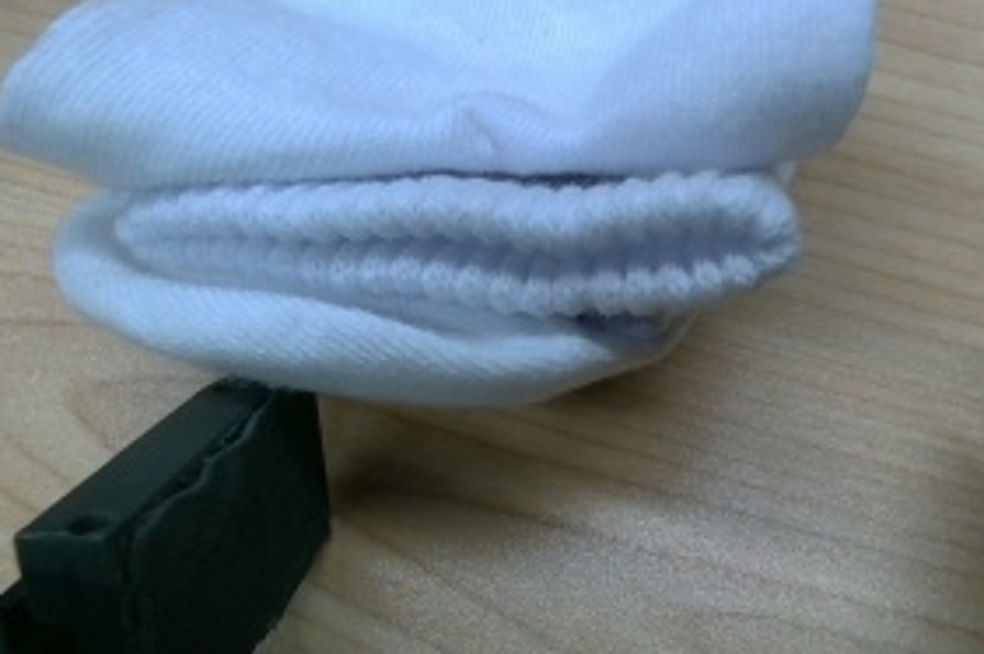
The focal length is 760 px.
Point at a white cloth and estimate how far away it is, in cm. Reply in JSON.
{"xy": [432, 134], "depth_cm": 6.8}
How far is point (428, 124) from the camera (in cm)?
6.9
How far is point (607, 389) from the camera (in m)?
0.11
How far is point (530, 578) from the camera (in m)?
0.10
